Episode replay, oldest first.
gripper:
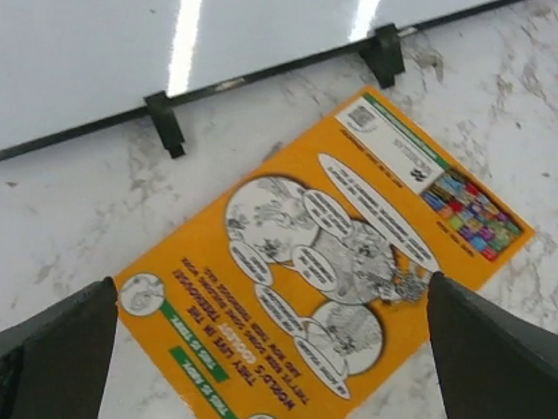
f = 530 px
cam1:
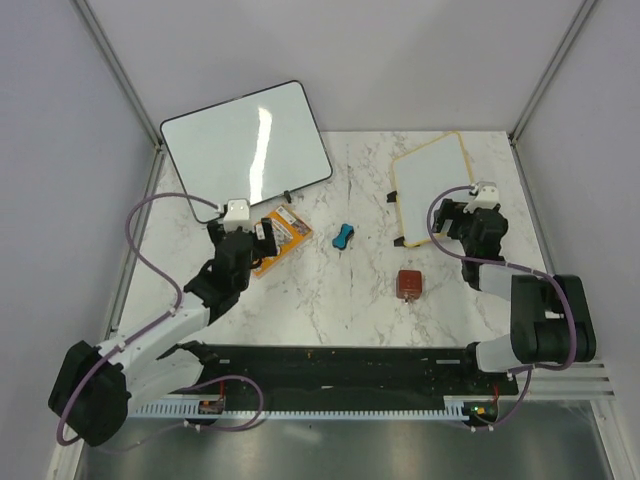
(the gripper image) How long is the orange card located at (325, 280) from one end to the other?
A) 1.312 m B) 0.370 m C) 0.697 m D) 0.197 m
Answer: D) 0.197 m
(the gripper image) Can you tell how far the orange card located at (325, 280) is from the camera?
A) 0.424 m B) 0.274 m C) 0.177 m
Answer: B) 0.274 m
